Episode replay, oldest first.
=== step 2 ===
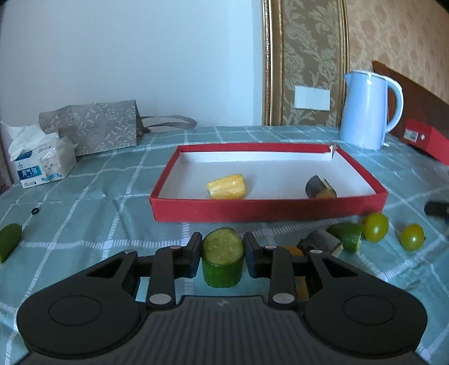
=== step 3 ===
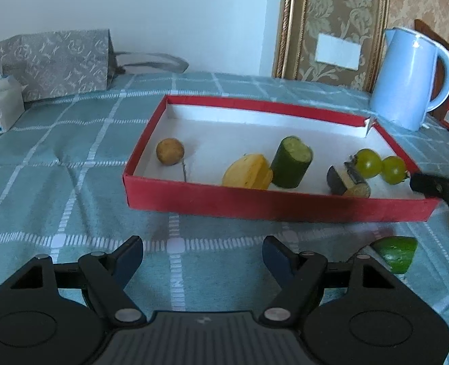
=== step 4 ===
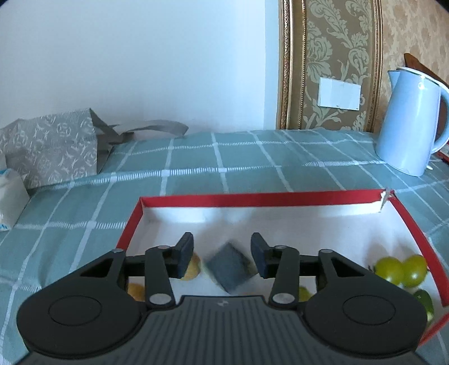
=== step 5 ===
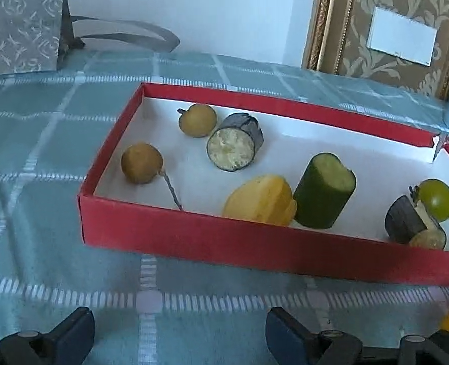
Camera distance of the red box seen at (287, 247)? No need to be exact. 8 inches
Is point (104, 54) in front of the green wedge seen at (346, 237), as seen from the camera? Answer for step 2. no
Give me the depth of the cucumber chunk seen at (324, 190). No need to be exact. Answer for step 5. 9 inches
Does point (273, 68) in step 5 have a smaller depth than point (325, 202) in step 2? no
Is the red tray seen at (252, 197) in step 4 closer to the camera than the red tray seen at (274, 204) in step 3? no
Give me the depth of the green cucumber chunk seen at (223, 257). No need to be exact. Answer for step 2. 5 inches
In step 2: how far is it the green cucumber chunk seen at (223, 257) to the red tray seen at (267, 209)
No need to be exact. 4 inches
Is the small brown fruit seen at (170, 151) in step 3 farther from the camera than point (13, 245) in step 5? yes
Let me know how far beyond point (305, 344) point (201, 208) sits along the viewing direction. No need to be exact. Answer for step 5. 5 inches
